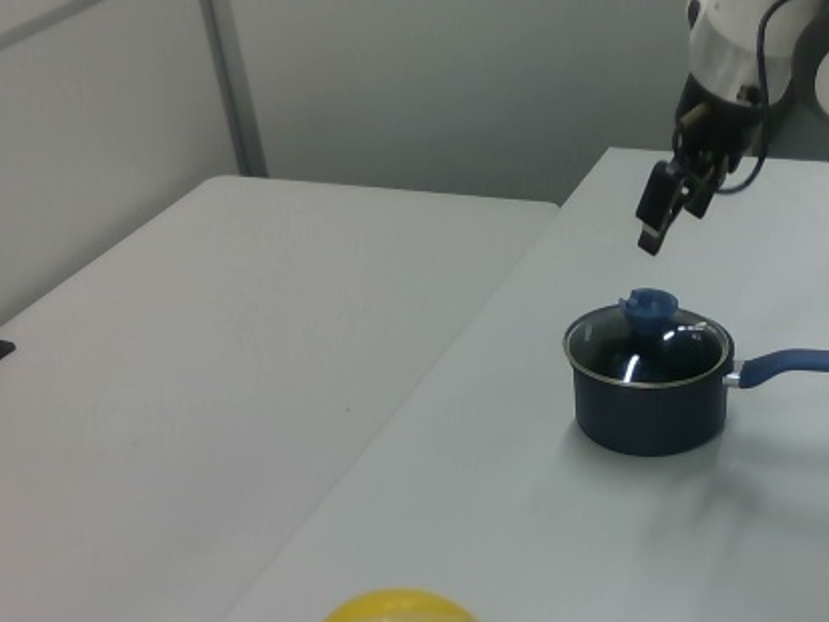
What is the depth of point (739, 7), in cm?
96.6
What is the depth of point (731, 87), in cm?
100.8
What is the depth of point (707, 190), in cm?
118.0
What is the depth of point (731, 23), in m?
0.98
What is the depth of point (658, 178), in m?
1.07
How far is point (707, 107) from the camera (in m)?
1.04
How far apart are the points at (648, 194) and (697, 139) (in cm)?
6.2
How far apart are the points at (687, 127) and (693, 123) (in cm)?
0.8
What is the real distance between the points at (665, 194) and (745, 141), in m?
0.08
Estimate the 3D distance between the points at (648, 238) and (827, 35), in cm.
29.1
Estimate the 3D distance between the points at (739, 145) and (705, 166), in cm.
4.1
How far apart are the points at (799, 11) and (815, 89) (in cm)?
9.5
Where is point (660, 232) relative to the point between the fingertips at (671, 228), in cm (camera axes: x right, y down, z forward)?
-1.5, 1.4, -4.9
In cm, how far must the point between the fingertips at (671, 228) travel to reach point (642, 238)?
5.4
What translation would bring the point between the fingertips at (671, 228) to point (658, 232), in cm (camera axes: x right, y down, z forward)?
-1.6, 1.4, -5.0
